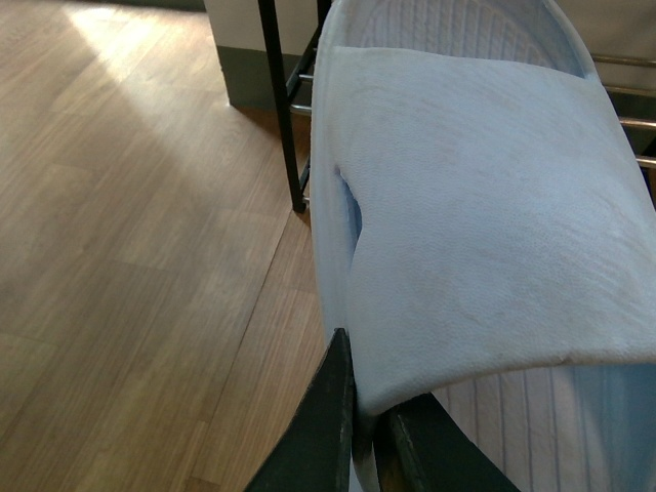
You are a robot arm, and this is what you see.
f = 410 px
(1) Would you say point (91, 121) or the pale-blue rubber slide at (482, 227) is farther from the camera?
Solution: point (91, 121)
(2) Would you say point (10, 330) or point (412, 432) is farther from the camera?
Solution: point (10, 330)
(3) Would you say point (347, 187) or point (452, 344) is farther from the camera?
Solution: point (347, 187)
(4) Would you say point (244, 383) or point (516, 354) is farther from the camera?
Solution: point (244, 383)
